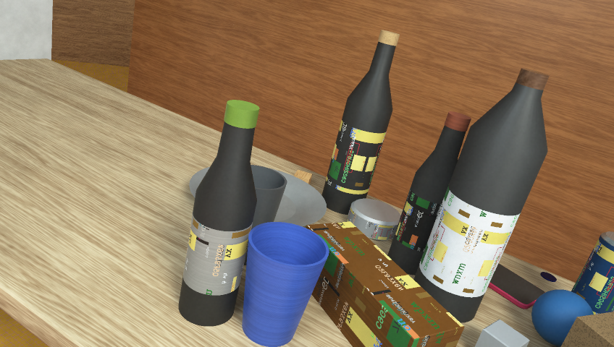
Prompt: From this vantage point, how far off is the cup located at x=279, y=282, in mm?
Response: 449 millimetres

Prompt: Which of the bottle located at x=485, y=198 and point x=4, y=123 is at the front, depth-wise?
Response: The bottle located at x=485, y=198

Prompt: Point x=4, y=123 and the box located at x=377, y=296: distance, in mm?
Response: 726 millimetres

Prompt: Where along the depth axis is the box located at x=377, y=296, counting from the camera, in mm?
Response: 489 millimetres

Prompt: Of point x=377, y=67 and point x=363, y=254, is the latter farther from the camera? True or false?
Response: False

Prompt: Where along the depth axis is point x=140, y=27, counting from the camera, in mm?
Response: 1491 millimetres

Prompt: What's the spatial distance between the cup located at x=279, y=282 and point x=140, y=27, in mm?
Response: 1280 millimetres

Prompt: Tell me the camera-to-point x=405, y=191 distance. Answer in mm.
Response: 1197 millimetres

